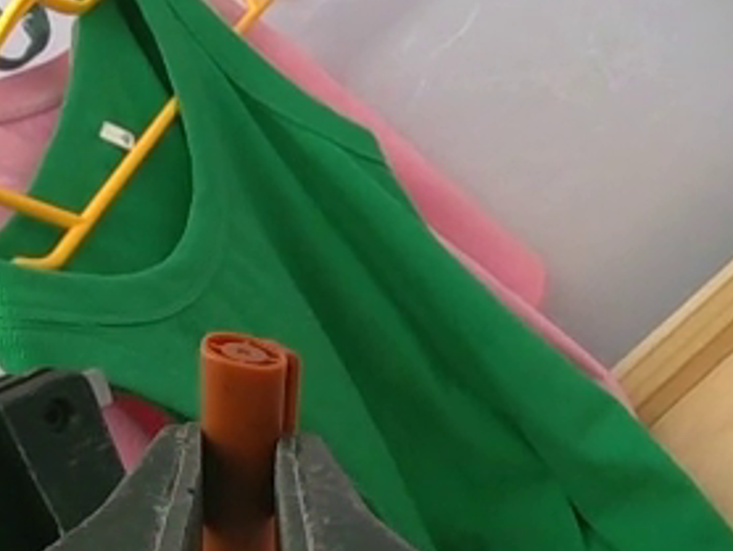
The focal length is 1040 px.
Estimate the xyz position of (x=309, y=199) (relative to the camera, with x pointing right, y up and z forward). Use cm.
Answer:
(-3.2, 4.2, 57.6)

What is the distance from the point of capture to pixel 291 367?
0.140 meters

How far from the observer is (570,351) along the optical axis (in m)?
0.656

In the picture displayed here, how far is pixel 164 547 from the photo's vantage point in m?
0.097

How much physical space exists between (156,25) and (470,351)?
249mm

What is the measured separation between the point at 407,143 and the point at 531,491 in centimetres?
24.7

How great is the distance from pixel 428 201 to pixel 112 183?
286 mm

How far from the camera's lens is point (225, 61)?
55.5cm

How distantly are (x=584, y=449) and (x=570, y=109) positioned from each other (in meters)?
0.274

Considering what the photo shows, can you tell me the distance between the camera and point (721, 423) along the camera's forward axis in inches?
27.89

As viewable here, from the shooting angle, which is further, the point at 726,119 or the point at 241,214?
the point at 726,119

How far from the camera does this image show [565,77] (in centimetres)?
76.2

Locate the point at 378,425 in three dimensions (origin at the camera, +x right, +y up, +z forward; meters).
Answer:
(0.006, -0.087, 0.599)

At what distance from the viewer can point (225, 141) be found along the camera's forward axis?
0.537 metres

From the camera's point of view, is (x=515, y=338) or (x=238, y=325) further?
(x=515, y=338)

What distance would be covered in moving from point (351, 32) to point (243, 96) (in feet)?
0.584

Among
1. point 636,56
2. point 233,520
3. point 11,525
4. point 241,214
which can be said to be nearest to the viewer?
point 233,520

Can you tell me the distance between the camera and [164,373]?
41.8 cm

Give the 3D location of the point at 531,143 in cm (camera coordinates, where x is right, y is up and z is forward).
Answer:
(11.6, 9.4, 76.5)

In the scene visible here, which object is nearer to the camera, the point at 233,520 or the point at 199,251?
the point at 233,520

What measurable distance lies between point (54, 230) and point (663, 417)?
1.589 feet

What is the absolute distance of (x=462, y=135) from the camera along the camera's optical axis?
751 mm

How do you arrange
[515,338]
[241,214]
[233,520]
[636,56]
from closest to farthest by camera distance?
[233,520], [241,214], [515,338], [636,56]
